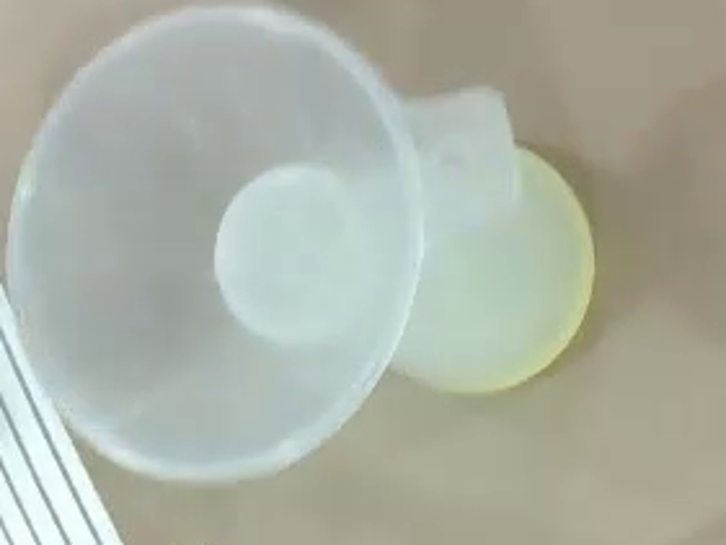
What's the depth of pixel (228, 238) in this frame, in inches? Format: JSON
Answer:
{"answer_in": 9.9}
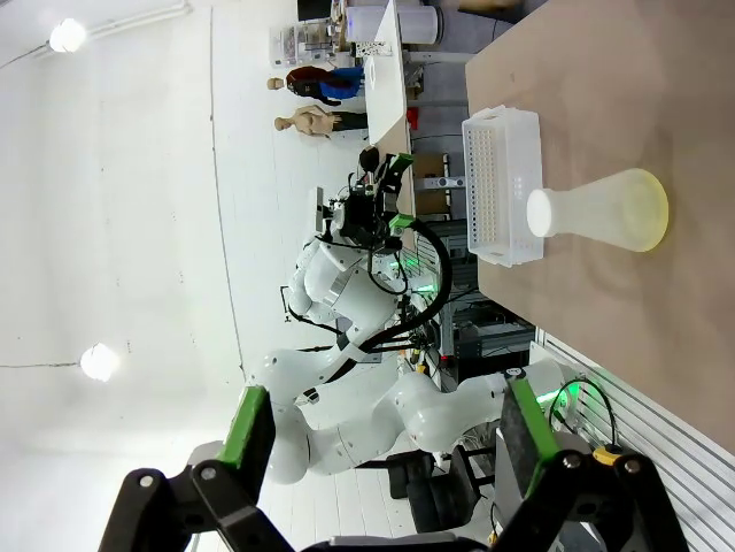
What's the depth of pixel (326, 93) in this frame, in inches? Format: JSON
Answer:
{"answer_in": 148.6}
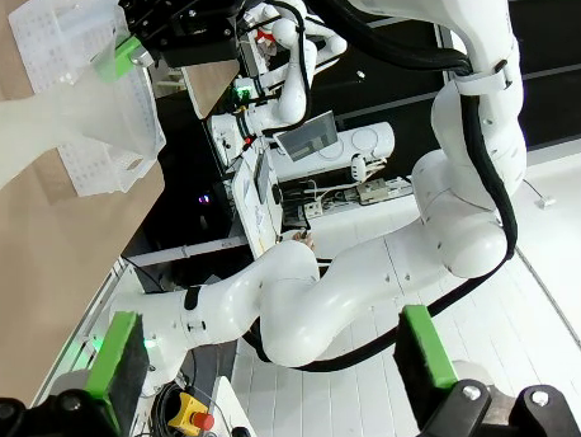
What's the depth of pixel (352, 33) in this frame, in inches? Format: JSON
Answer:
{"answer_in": 13.5}
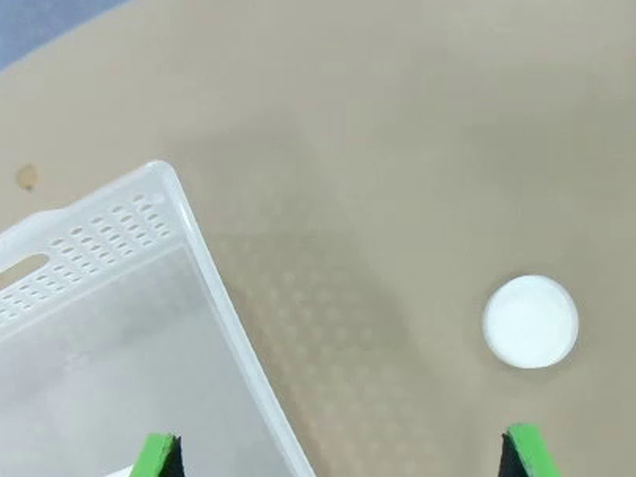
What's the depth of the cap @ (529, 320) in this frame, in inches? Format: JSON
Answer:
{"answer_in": 12.3}
